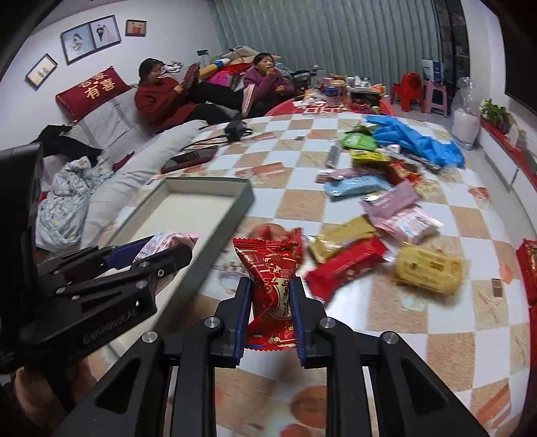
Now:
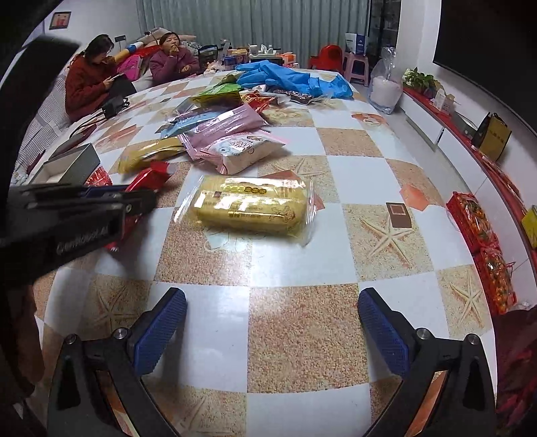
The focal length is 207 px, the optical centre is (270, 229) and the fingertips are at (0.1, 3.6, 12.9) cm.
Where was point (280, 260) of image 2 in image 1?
[441, 317]
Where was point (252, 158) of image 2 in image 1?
[420, 237]
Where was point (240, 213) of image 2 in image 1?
[426, 283]
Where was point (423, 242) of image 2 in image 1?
[507, 307]
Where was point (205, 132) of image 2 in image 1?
[383, 207]
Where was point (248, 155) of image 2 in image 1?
[420, 236]
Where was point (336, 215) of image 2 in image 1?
[467, 287]
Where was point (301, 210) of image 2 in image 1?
[457, 286]
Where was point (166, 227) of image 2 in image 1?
[369, 288]
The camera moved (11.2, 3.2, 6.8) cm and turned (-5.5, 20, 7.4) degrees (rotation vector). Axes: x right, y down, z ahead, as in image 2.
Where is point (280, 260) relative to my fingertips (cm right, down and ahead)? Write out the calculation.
Match in image 1: (441, 317)
Lens distortion: too large to triangulate
Depth ≈ 12.6 cm
Right of the camera = (x − centre x) × depth / focal length = (280 − 270) × 12.6 / 207 = 0.6 cm
Down from the camera = (y − centre y) × depth / focal length = (260 − 229) × 12.6 / 207 = 1.9 cm
From the fingertips = (right, down, depth) − fingertips = (0.6, 1.9, 12.6) − (0.1, 3.6, 12.9) = (0.5, -1.7, -0.3) cm
Is that point where the fingertips would close? no
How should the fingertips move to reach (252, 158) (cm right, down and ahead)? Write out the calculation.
Match in image 1: (420, 237)
Lens distortion: too large to triangulate
Depth ≈ 17.3 cm
Right of the camera ≈ -1.6 cm
Down from the camera ≈ -6.2 cm
From the fingertips = (right, down, depth) − fingertips = (-1.6, -6.2, 17.3) − (0.1, 3.6, 12.9) = (-1.7, -9.8, 4.4) cm
Is that point where the fingertips would close? no
